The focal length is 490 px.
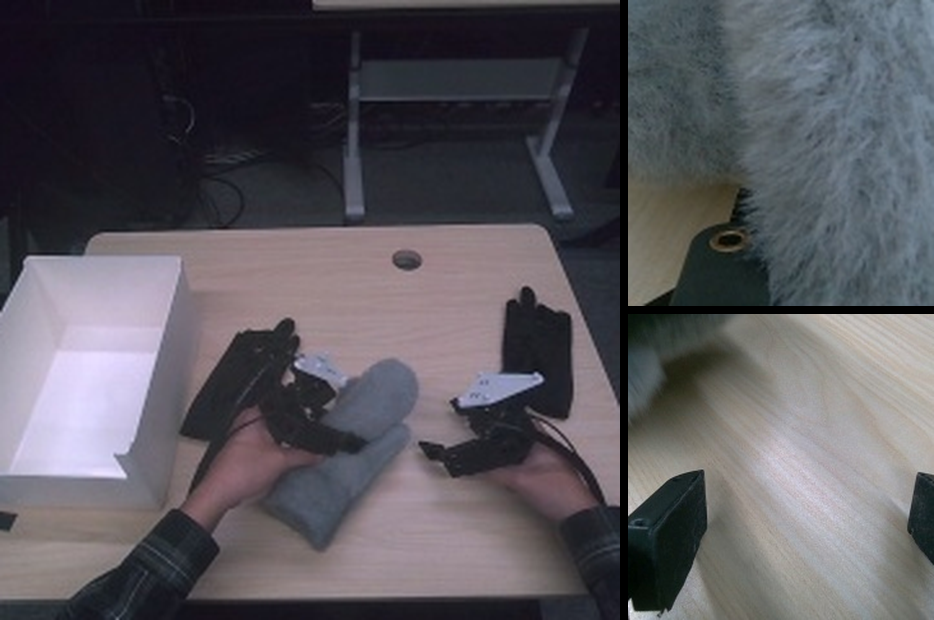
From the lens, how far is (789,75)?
0.063 metres

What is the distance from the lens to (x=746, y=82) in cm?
6.7

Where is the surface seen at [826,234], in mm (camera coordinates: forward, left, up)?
(65, -6, -11)

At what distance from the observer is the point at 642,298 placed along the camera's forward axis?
0.136 meters

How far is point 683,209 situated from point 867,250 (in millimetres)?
92

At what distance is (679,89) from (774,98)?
0.081 ft

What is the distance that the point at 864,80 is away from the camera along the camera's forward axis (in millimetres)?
61

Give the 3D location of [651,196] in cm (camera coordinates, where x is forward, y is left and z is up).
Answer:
(14.5, 3.7, -1.2)

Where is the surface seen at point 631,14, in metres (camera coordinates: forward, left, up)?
(0.082, 0.024, 0.023)

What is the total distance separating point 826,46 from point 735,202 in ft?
0.292

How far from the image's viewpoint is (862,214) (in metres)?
0.063

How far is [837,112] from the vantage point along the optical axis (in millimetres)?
62

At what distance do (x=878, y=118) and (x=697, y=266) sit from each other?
0.035 m

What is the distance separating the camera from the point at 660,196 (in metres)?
0.146

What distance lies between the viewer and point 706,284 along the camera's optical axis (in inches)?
2.76

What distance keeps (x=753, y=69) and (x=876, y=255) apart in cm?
2.9

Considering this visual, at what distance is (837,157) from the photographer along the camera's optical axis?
0.063m

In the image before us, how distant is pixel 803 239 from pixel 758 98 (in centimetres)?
2.0
